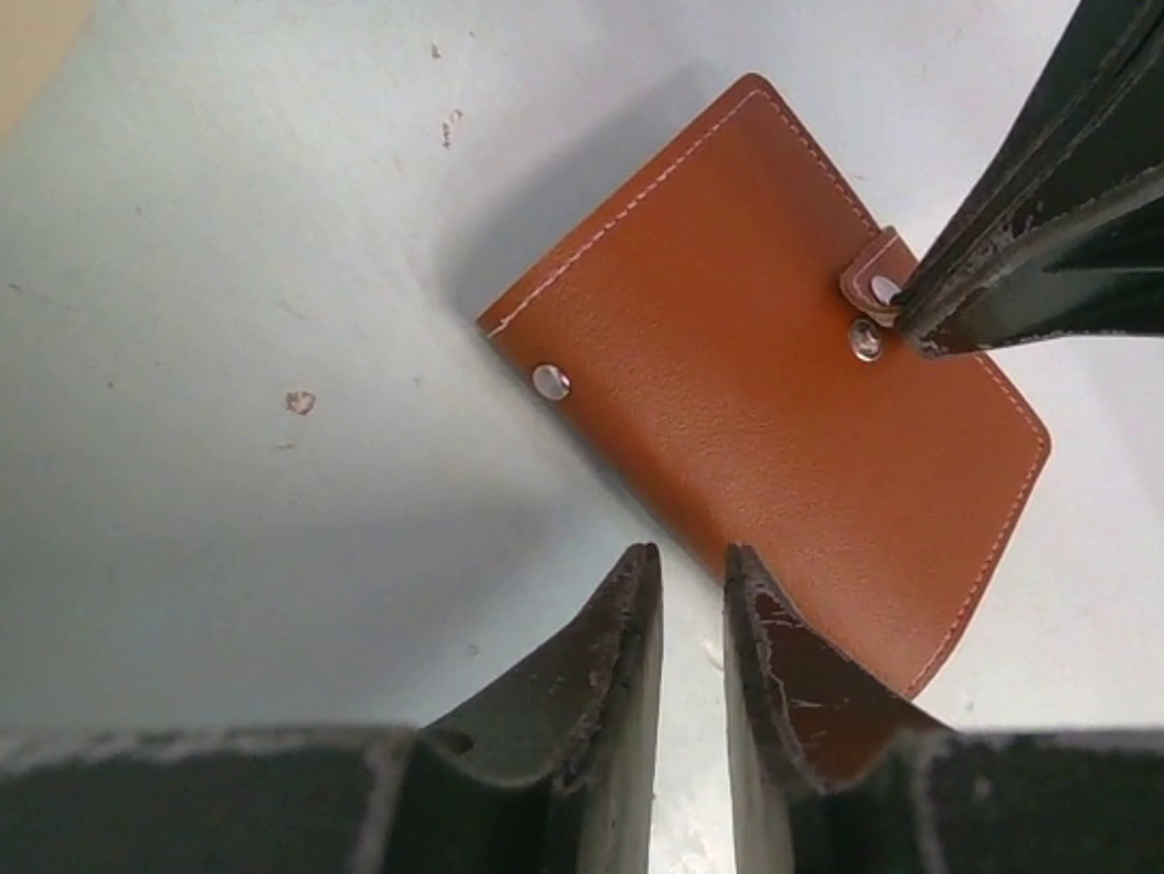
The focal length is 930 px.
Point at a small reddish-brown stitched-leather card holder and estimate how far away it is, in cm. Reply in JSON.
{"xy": [832, 458], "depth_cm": 17.0}
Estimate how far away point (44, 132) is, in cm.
13.0
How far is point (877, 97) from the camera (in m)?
0.23
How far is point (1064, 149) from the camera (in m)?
0.13
